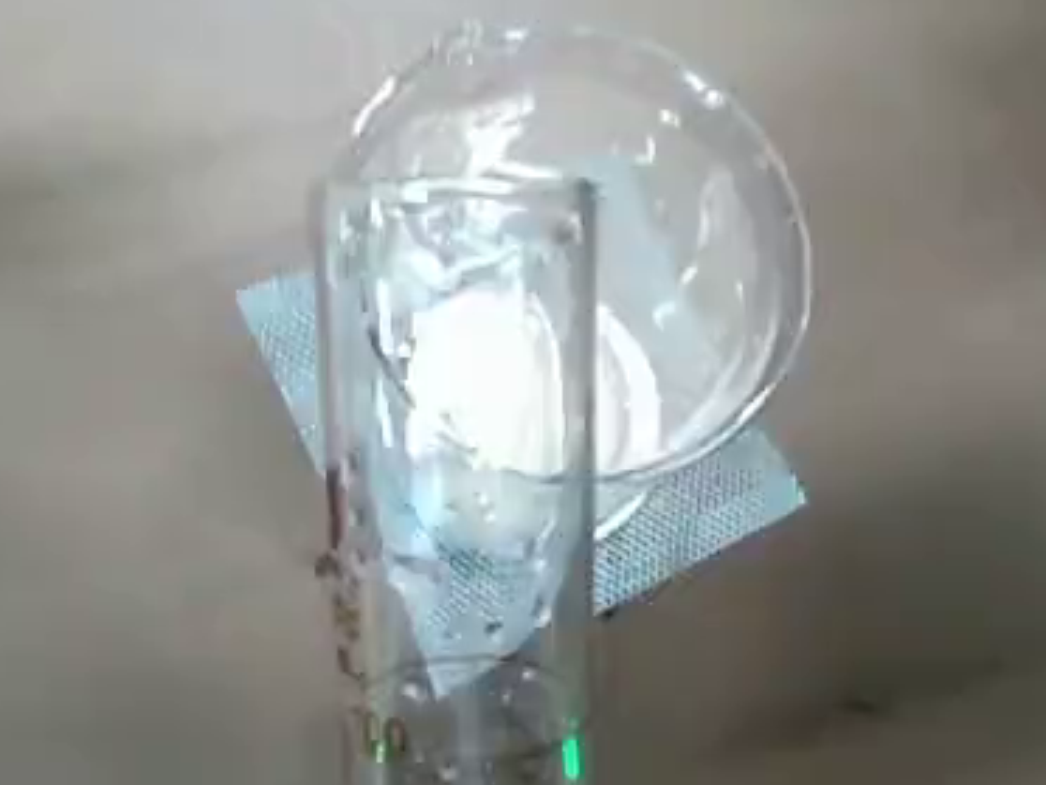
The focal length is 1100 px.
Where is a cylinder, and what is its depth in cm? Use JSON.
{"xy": [456, 282], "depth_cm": 11.6}
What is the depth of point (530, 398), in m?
0.119
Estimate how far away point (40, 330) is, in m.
0.431
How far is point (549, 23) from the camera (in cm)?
49.0
